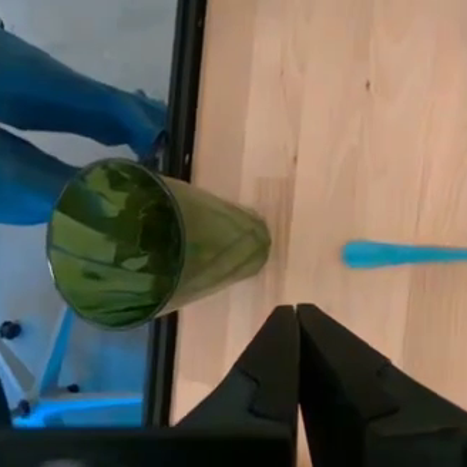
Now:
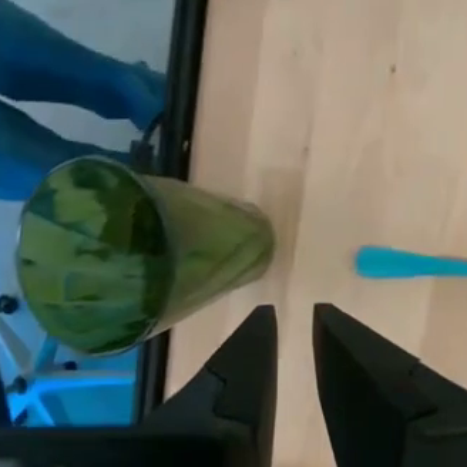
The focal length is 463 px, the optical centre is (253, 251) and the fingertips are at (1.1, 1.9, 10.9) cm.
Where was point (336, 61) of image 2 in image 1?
[318, 80]
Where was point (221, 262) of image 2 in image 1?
[222, 251]
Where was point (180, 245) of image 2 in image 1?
[187, 233]
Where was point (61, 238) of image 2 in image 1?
[86, 235]
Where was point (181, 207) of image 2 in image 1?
[189, 202]
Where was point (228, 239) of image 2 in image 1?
[228, 233]
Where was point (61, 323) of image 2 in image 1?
[89, 305]
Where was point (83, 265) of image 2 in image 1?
[104, 256]
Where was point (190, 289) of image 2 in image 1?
[195, 273]
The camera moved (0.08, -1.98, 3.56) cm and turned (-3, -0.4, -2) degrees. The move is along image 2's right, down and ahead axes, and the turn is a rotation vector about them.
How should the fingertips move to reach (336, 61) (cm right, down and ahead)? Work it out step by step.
Match in image 1: (318, 80)
Lens distortion: small
Without the rotation = (318, 80) rotated by (3, 0.4, 2) degrees = (329, 54)
Disparity in x = 329 - 336 = -7 px, too small to triangulate
Estimated depth: about 31.0 cm
Right of the camera = (x - centre x) * depth / focal length = (336 - 253) * 31.0 / 463 = 5.6 cm
Down from the camera = (y - centre y) * depth / focal length = (61 - 251) * 31.0 / 463 = -12.7 cm
Offset = (right, down, depth) - fingertips = (5.6, -12.7, 31.0) - (1.1, 1.9, 10.9) = (4.5, -14.6, 20.1) cm
Between the fingers? no
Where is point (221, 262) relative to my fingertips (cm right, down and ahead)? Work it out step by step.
Match in image 1: (222, 251)
Lens distortion: small
Without the rotation = (222, 251) rotated by (3, 0.4, 2) degrees = (226, 226)
Disparity in y = 226 - 262 = -36 px
Pixels from centre = 226 - 251 = -25 px
Depth = (focal length * move down - pixels from centre * move ahead) / disparity = (463 * (-1.98) - (-25) * 3.56) / (-36) = (-916.74 - (-89)) / (-36) = -827.74 / (-36) = 23.0 cm
Right of the camera = (x - centre x) * depth / focal length = (221 - 253) * 23.0 / 463 = -1.6 cm
Down from the camera = (y - centre y) * depth / focal length = (262 - 251) * 23.0 / 463 = 0.5 cm
Offset = (right, down, depth) - fingertips = (-1.6, 0.5, 23.0) - (1.1, 1.9, 10.9) = (-2.7, -1.4, 12.1) cm
Between the fingers? no
